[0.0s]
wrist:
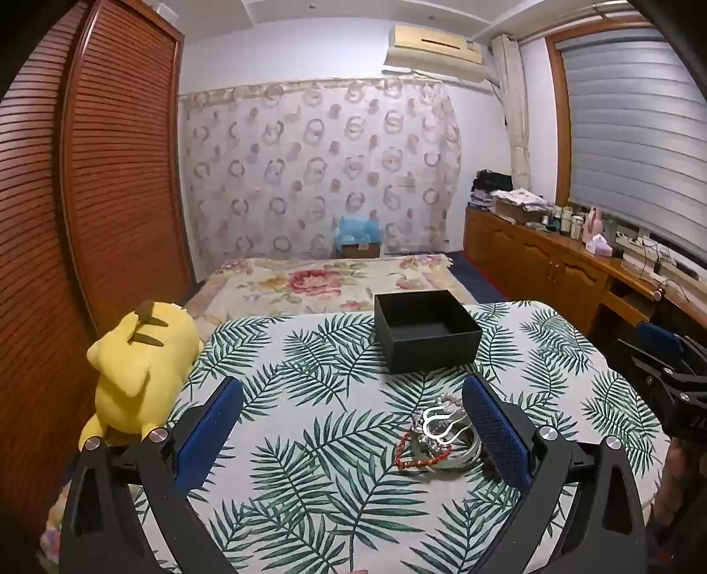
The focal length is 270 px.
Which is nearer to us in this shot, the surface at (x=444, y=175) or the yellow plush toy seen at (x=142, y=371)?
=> the yellow plush toy seen at (x=142, y=371)
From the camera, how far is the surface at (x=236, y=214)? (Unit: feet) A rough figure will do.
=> about 7 feet
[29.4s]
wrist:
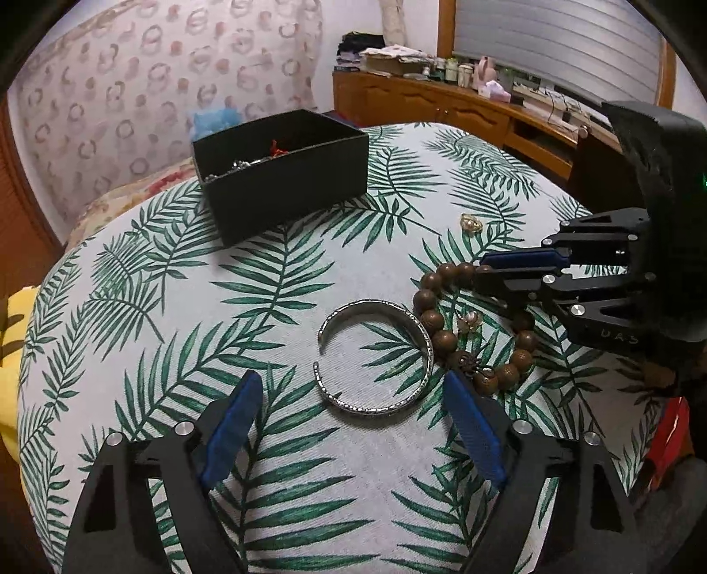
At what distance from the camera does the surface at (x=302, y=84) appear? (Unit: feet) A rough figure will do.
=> about 5 feet
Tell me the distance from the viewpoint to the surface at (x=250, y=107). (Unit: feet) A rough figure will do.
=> about 5 feet
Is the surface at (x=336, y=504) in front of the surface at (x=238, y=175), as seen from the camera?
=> yes
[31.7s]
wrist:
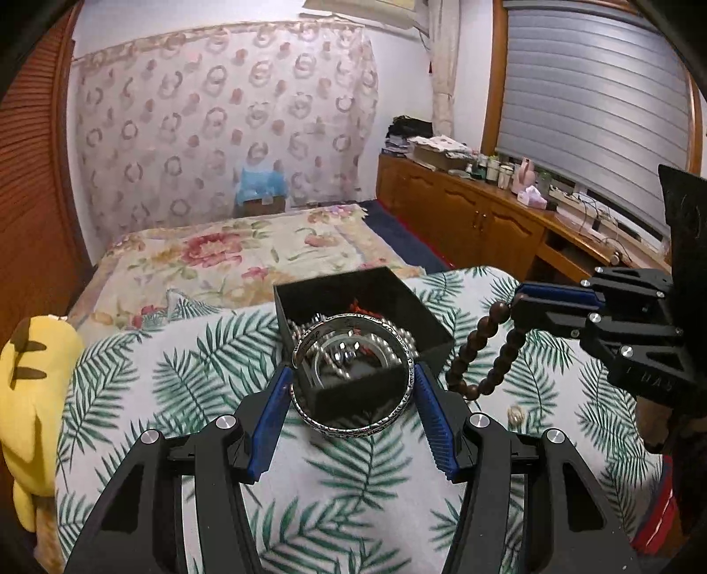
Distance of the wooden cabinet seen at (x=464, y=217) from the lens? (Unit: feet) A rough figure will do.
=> about 5 feet
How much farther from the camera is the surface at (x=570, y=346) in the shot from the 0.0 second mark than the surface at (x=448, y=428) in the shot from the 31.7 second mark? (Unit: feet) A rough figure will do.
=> 1 foot
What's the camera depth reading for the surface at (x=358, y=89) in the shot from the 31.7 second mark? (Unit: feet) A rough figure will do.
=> about 5 feet
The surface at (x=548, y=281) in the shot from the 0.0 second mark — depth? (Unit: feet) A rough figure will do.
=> about 4 feet
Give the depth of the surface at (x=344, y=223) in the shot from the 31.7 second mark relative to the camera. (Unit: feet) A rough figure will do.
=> about 4 feet
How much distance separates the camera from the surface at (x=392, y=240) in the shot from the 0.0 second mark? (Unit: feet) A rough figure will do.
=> about 7 feet
